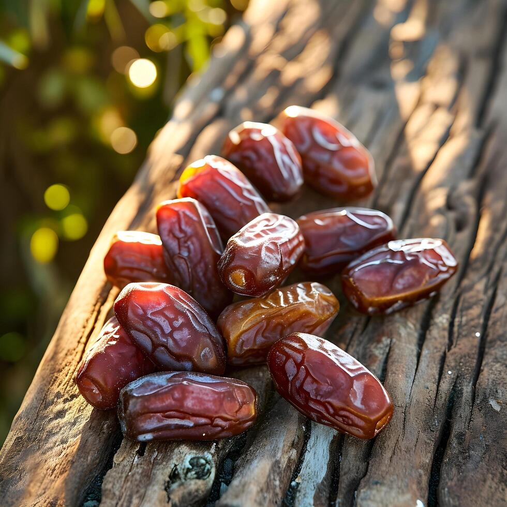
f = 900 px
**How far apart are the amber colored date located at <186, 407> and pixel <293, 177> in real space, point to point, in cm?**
12.3 centimeters

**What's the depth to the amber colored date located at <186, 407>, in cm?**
27.9 centimeters

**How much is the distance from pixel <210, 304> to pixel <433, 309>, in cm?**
8.4 centimeters

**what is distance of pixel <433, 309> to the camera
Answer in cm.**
33.7 centimeters

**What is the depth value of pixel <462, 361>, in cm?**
31.4 centimeters

